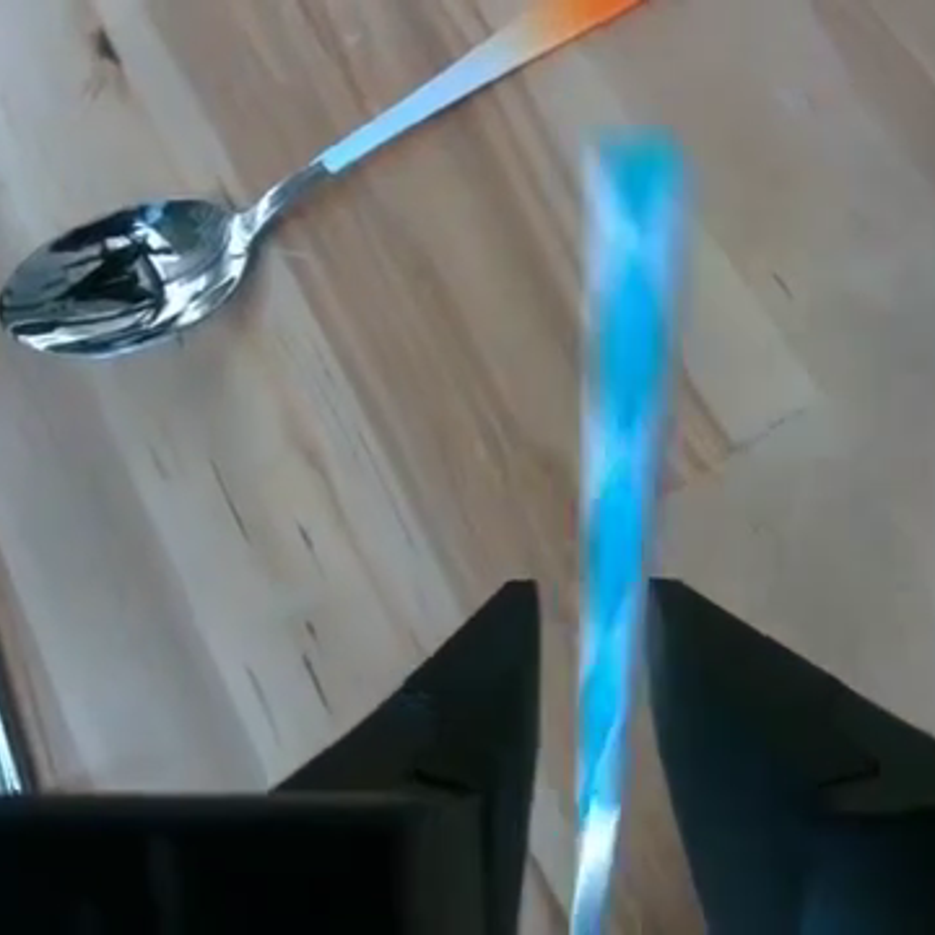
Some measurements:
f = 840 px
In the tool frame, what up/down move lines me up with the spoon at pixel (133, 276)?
up 3.5 centimeters
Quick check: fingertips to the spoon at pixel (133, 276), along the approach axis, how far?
about 8.2 centimeters
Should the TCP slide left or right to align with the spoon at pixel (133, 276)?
left
